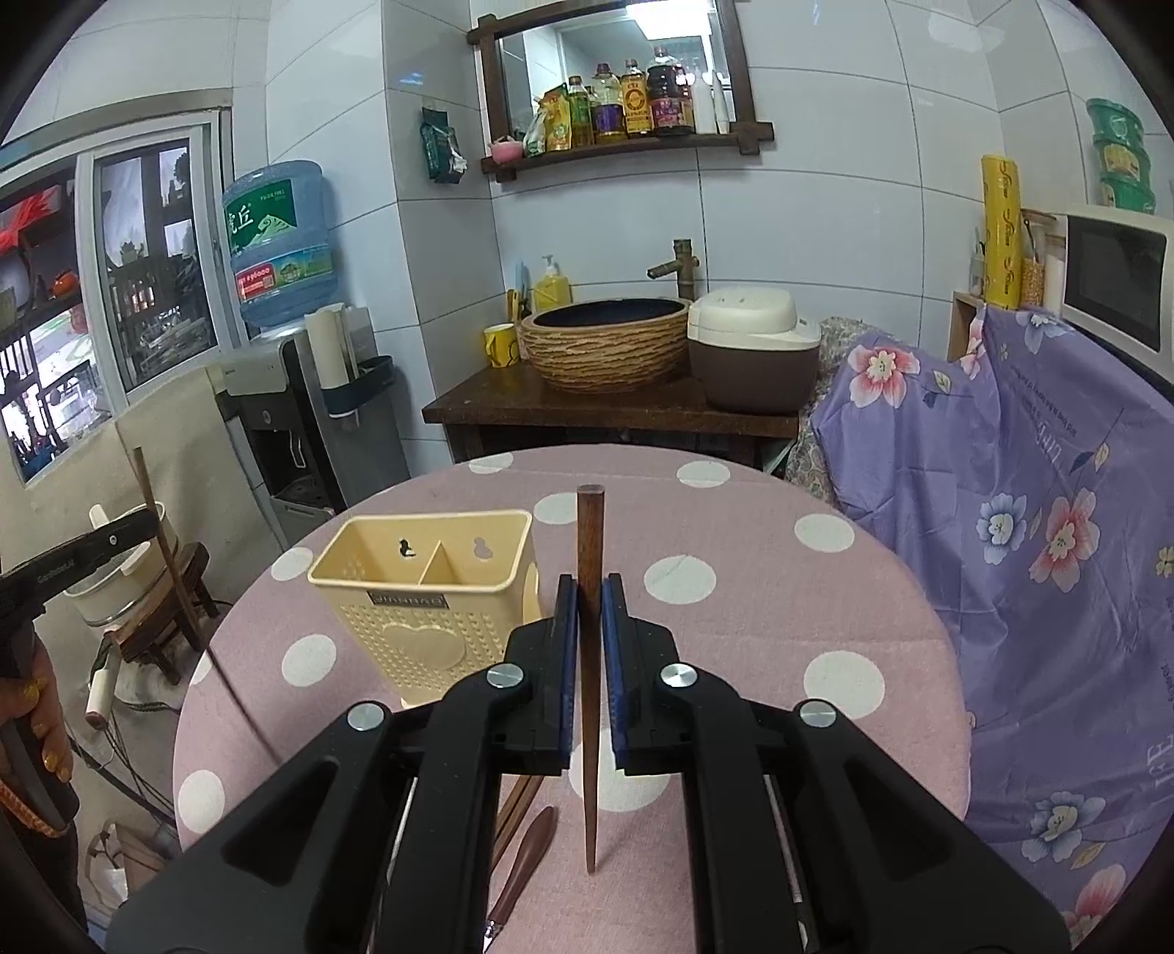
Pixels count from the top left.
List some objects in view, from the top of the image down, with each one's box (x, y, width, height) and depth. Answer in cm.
1. blue water jug: [222, 160, 116, 169], 74.0 cm
2. yellow soap dispenser: [533, 255, 39, 58], 115.1 cm
3. white and brown container: [688, 285, 132, 130], 65.8 cm
4. woven brown basin: [520, 298, 169, 95], 81.2 cm
5. yellow mug: [484, 323, 36, 45], 116.8 cm
6. yellow plastic basket: [307, 510, 234, 194], 23.6 cm

